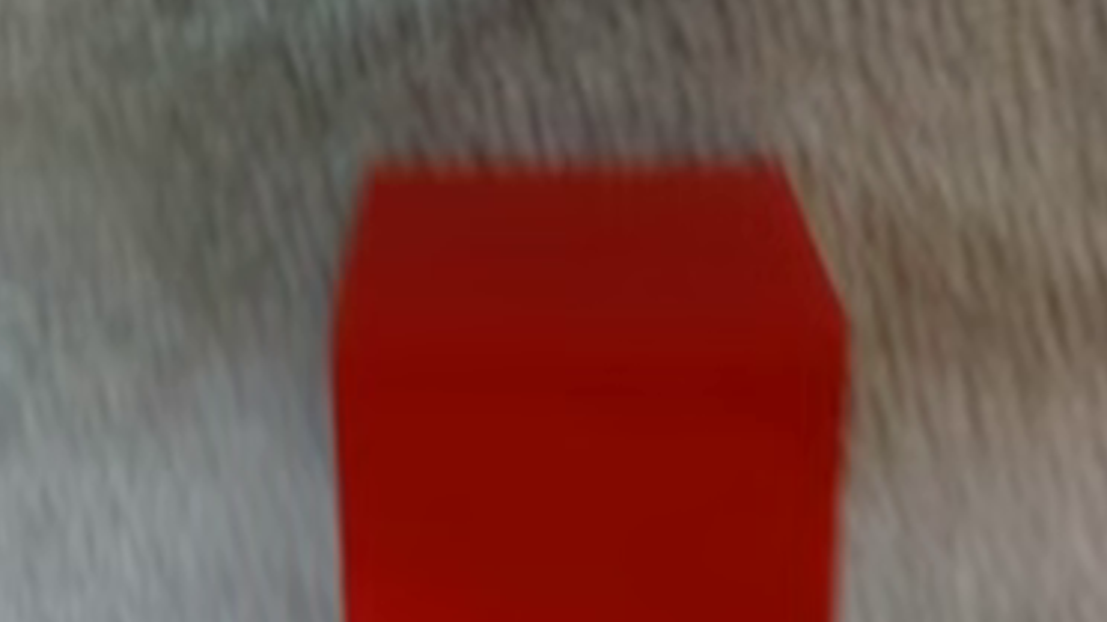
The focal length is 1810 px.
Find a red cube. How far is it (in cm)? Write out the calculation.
Location: (584, 456)
Endpoints: (337, 470), (840, 470)
Apparent size = 840 − 337 = 503 px
True size ≈ 3.6 cm
Distance from the camera = focal length × true size ÷ apparent size = 1810 × 3.6 ÷ 503 = 13.0 cm
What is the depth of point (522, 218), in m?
0.155
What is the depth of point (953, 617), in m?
0.189
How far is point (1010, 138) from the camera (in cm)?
16.9
